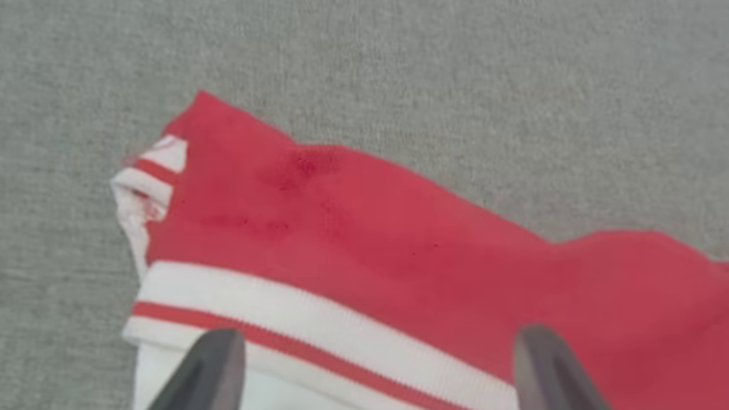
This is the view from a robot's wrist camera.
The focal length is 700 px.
- Which is closer to the camera if you compare the spot at column 72, row 284 and the spot at column 416, row 129?
- The spot at column 72, row 284
- Camera-to-spot at column 327, row 224 range? No need to be exact.
- 0.17 metres
- please estimate depth for the spot at column 434, row 358
No need to be exact.
- 0.16 metres
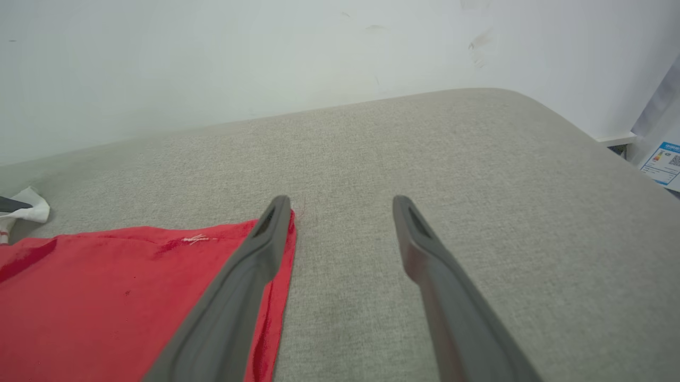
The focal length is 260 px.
- Which is closer to the camera if you compare the pale wall at column 266, row 63 and the spot at column 68, row 165?
- The spot at column 68, row 165
- Camera-to-spot at column 172, row 225 range? No need to be exact.
- 0.22 metres
- please estimate depth for the spot at column 545, row 185
No need to be exact.
- 0.22 metres
